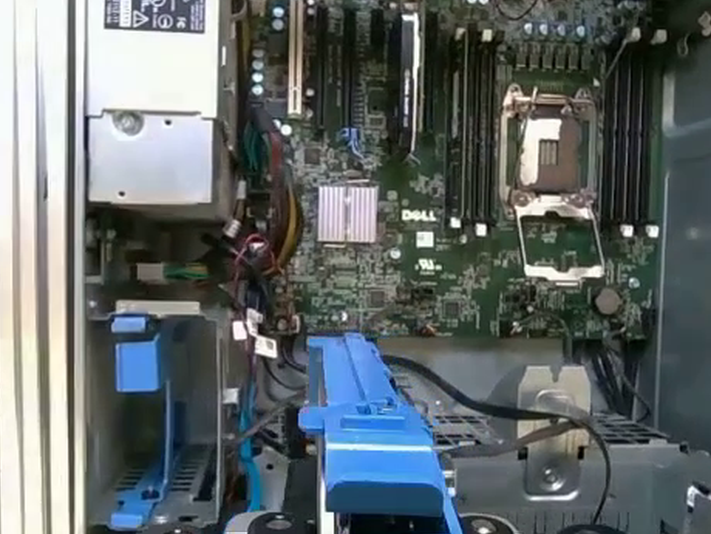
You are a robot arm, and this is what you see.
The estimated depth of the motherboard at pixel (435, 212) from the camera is 49 cm.
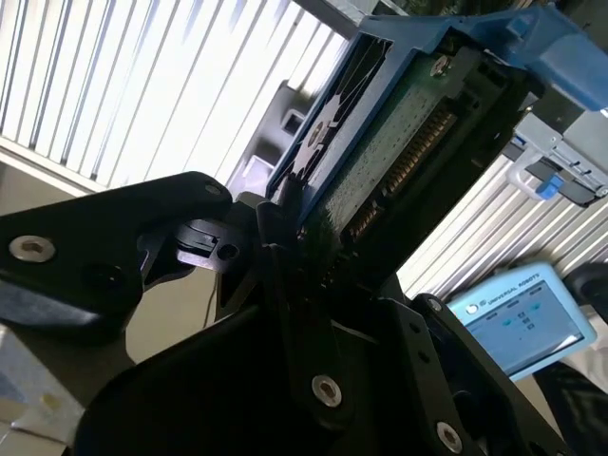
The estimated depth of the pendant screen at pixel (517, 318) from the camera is 57 cm.
